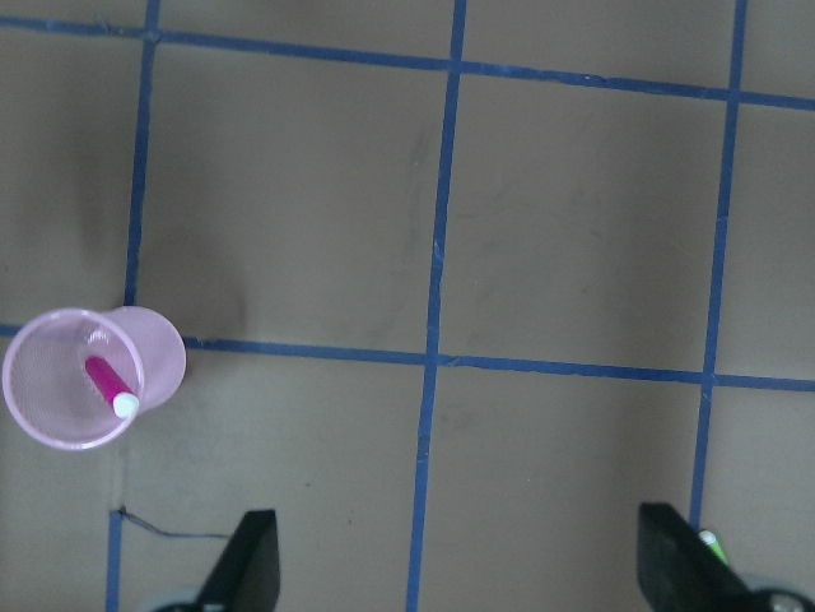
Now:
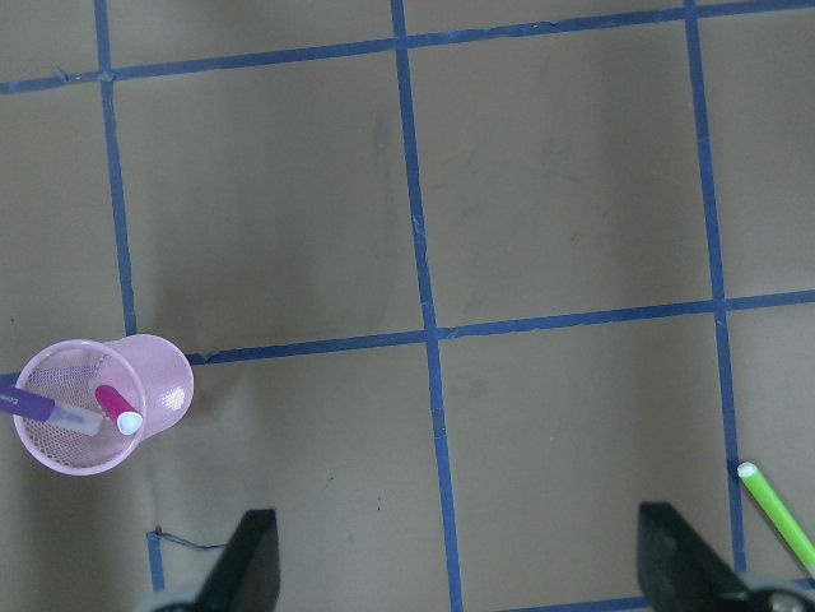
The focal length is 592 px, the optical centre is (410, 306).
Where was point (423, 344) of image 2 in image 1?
[422, 367]
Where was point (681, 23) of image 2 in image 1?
[723, 104]
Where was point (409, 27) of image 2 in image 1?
[466, 52]
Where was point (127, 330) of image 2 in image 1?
[126, 302]
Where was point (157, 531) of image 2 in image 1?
[121, 510]
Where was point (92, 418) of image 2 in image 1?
[80, 390]
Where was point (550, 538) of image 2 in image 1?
[510, 575]
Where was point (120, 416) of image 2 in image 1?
[117, 397]
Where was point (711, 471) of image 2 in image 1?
hidden
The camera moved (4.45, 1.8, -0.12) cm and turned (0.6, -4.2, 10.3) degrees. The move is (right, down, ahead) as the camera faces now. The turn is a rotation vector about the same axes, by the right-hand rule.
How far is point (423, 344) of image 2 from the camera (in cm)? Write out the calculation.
Same point in image 1: (422, 367)
Lens distortion: small
Corrected for the turn = (422, 367) rotated by (-0.6, 4.2, -10.3) degrees = (477, 366)
Shift in x = 477 − 423 = 54 px
Pixels from centre = 477 − 410 = 67 px
Depth = (focal length × move right − pixels from centre × move ahead) / shift = (592 × 4.45 − 67 × (-0.12)) / 54 = (2634.4 − (-8.04)) / 54 = 2642.44 / 54 = 48.9 cm
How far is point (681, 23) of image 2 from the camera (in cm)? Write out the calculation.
Same point in image 1: (723, 104)
Lens distortion: small
Corrected for the turn = (723, 104) rotated by (-0.6, 4.2, -10.3) degrees = (736, 44)
Shift in x = 736 − 681 = 55 px
Pixels from centre = 736 − 410 = 326 px
Depth = (focal length × move right − pixels from centre × move ahead) / shift = (592 × 4.45 − 326 × (-0.12)) / 55 = (2634.4 − (-39.12)) / 55 = 2673.52 / 55 = 48.6 cm
